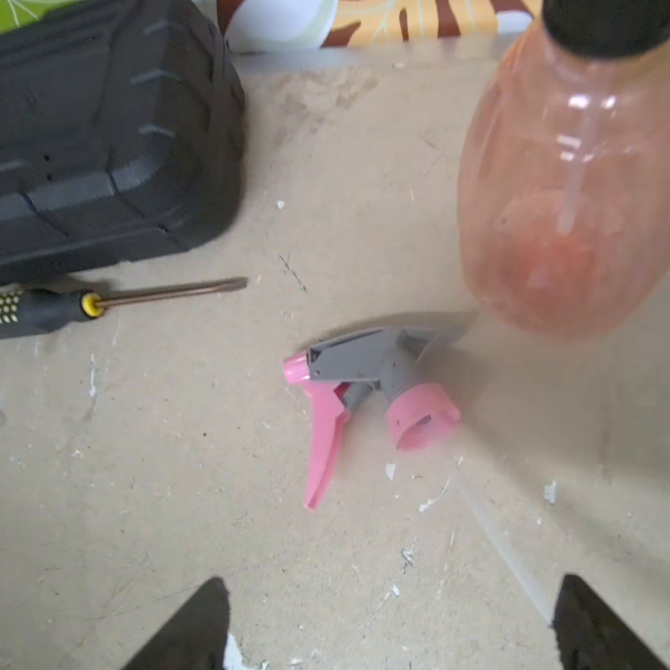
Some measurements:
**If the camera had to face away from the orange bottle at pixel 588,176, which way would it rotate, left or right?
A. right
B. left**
B

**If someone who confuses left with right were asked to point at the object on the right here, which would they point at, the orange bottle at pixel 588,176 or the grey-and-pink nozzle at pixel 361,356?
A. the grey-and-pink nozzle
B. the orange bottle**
A

